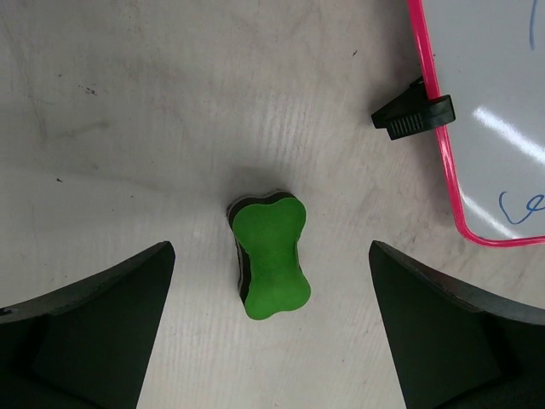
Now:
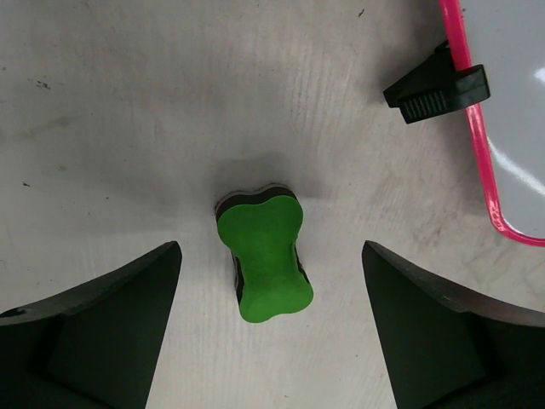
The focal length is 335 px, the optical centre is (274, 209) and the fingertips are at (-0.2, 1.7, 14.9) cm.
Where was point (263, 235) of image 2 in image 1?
[271, 233]
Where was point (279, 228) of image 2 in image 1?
[286, 227]
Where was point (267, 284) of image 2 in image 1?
[271, 280]
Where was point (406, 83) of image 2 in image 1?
[390, 108]
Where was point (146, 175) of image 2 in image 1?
[169, 176]
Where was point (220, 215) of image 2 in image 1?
[236, 213]
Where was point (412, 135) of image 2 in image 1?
[392, 153]
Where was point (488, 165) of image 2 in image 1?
[453, 178]
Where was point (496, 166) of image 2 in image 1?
[459, 180]
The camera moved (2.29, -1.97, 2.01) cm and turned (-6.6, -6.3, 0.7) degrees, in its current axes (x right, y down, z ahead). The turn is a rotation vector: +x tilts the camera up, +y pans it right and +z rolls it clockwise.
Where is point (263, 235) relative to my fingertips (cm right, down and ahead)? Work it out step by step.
Same point in image 1: (271, 233)
Lens distortion: small
Corrected for the turn = (271, 233) rotated by (6.6, 6.3, -0.7) degrees = (308, 194)
Shift in x = 308 - 263 = 45 px
Pixels from centre = 308 - 274 = 34 px
Depth = (focal length * move right - pixels from centre * move ahead) / shift = (335 * 2.29 - 34 * 2.01) / 45 = (767.15 - 68.34) / 45 = 698.81 / 45 = 15.5 cm
Right of the camera = (x - centre x) * depth / focal length = (263 - 274) * 15.5 / 335 = -0.5 cm
Down from the camera = (y - centre y) * depth / focal length = (235 - 209) * 15.5 / 335 = 1.2 cm
Offset = (right, down, depth) - fingertips = (-0.5, 1.2, 15.5) - (-0.2, 1.7, 14.9) = (-0.3, -0.5, 0.6) cm
Between the fingers? maybe
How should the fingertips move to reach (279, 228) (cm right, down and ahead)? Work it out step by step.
Same point in image 1: (286, 227)
Lens distortion: small
Corrected for the turn = (286, 227) rotated by (6.6, 6.3, -0.7) degrees = (323, 188)
Shift in x = 323 - 279 = 44 px
Pixels from centre = 323 - 274 = 49 px
Depth = (focal length * move right - pixels from centre * move ahead) / shift = (335 * 2.29 - 49 * 2.01) / 44 = (767.15 - 98.49) / 44 = 668.66 / 44 = 15.2 cm
Right of the camera = (x - centre x) * depth / focal length = (279 - 274) * 15.2 / 335 = 0.2 cm
Down from the camera = (y - centre y) * depth / focal length = (228 - 209) * 15.2 / 335 = 0.9 cm
Offset = (right, down, depth) - fingertips = (0.2, 0.9, 15.2) - (-0.2, 1.7, 14.9) = (0.4, -0.8, 0.3) cm
Between the fingers? maybe
